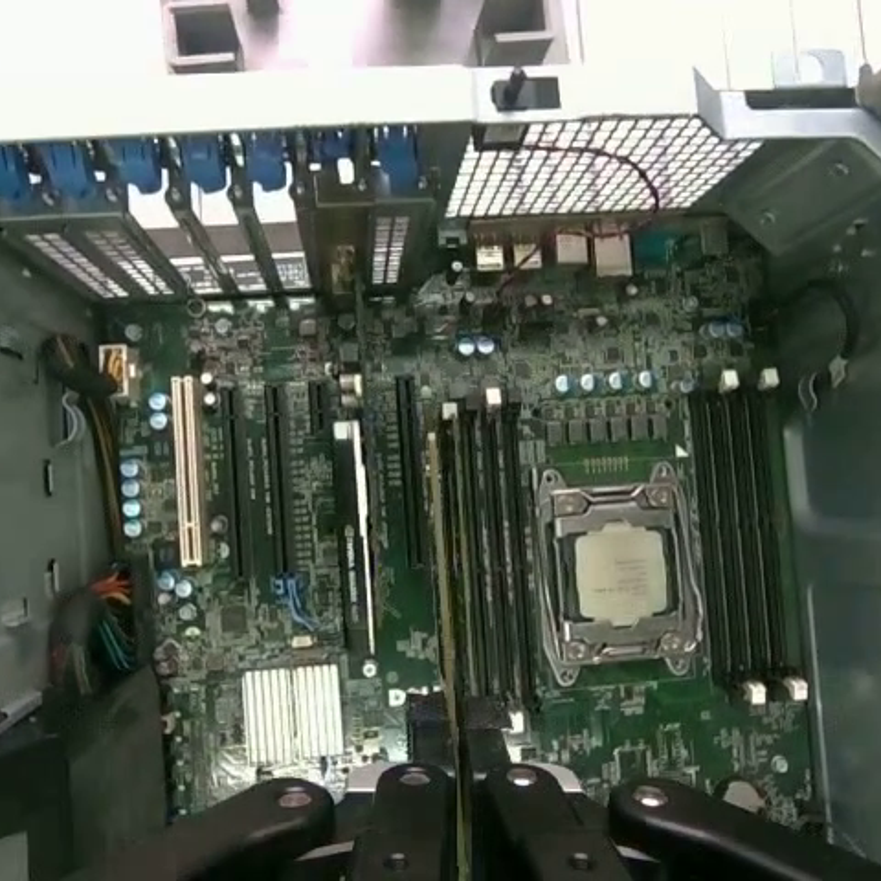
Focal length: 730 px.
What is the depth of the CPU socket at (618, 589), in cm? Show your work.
Actual size ≈ 8.2 cm
Opposite edges: (610, 487), (624, 659)
Apparent size = √((624 - 610)² + (659 - 487)²) = 173 px
Distance from the camera = focal length × actual size / apparent size = 730 × 8.2 / 173 = 34.6 cm
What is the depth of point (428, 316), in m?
0.353
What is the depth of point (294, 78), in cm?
19.9
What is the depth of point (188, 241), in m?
0.269
